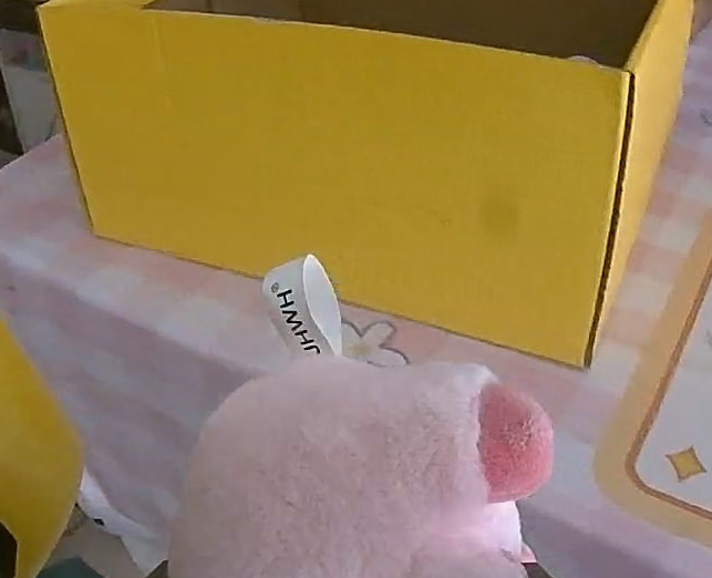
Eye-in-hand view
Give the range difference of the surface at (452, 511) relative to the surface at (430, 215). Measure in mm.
-173
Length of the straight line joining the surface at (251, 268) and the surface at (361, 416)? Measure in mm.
230
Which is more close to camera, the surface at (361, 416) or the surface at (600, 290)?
surface at (361, 416)
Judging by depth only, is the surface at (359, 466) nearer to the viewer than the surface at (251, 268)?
yes
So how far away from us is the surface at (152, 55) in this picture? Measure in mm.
299
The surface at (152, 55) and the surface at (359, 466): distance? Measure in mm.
230
